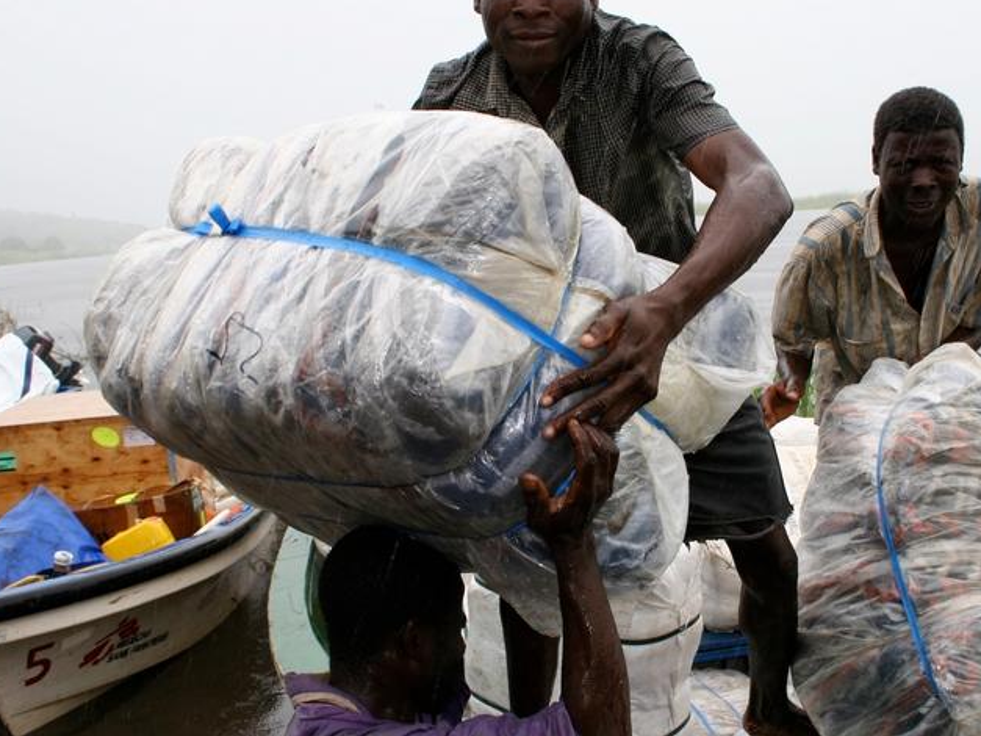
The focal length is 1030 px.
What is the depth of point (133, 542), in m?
5.344
